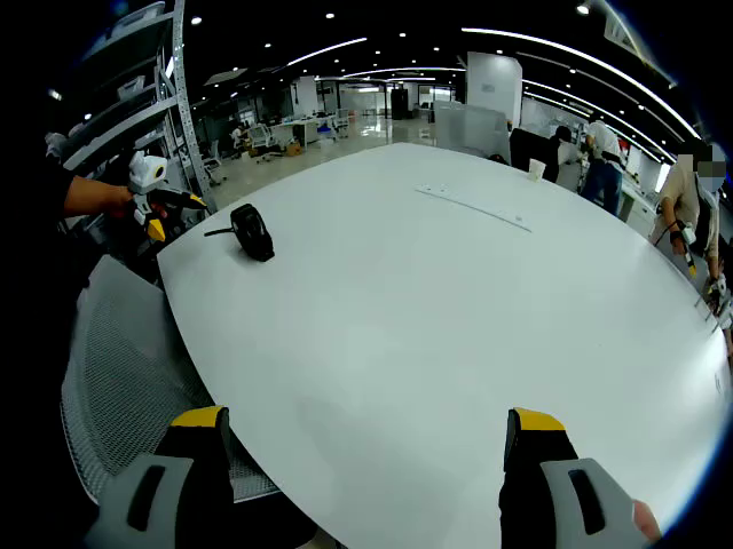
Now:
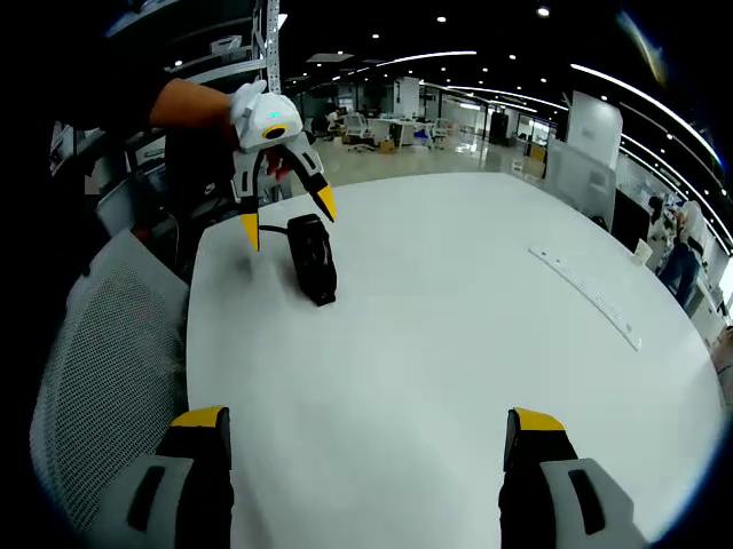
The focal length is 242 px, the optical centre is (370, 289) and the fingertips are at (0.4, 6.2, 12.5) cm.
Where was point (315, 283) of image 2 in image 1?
[258, 247]
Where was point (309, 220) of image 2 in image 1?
[245, 207]
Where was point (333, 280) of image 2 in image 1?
[270, 243]
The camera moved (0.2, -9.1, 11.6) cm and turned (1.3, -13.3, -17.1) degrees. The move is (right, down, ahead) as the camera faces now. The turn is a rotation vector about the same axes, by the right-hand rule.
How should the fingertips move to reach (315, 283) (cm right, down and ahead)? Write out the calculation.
Same point in image 1: (258, 247)
Lens distortion: too large to triangulate
Depth ≈ 29.1 cm
Right of the camera = (x − centre x) × depth ÷ focal length = (315 − 370) × 29.1 ÷ 242 = -6.6 cm
Down from the camera = (y − centre y) × depth ÷ focal length = (283 − 289) × 29.1 ÷ 242 = -0.7 cm
Offset = (right, down, depth) − fingertips = (-6.6, -0.7, 29.1) − (0.4, 6.2, 12.5) = (-7.0, -6.9, 16.6) cm
Between the fingers? no
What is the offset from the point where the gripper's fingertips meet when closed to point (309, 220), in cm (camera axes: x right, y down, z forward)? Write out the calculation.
Same point in image 1: (245, 207)
Lens distortion: too large to triangulate
Depth ≈ 28.5 cm
Right of the camera ≈ -7.5 cm
Down from the camera ≈ -8.6 cm
Offset = (right, down, depth) − fingertips = (-7.5, -8.6, 28.5) − (0.4, 6.2, 12.5) = (-7.9, -14.8, 16.0) cm
Between the fingers? no
